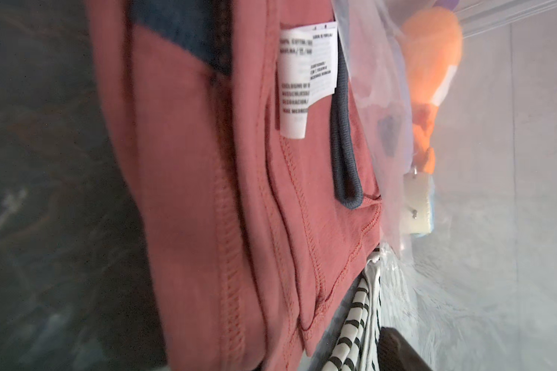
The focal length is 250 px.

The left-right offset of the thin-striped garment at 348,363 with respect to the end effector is 3.1cm to the right.
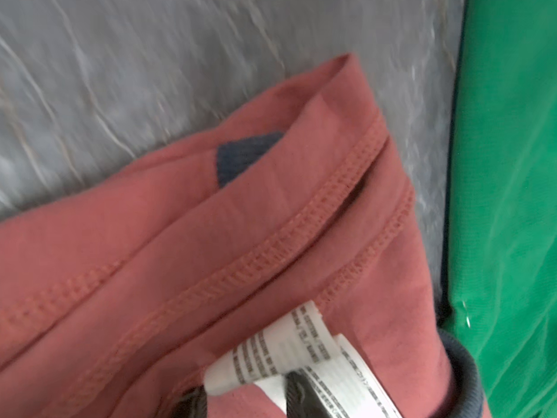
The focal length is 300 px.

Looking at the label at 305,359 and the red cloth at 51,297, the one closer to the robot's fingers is the label.
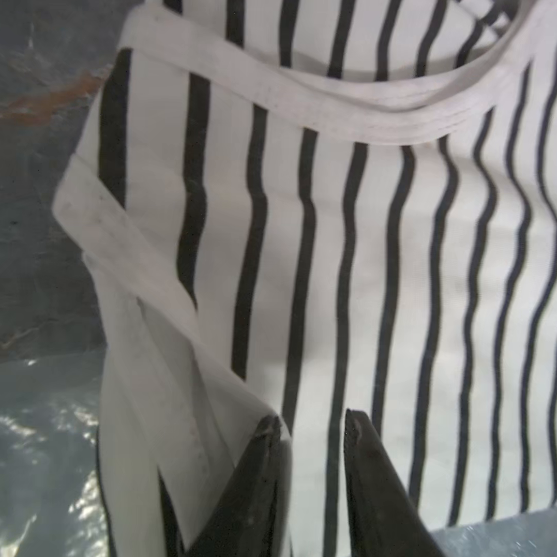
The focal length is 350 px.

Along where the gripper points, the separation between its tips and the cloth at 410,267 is 5.1cm.
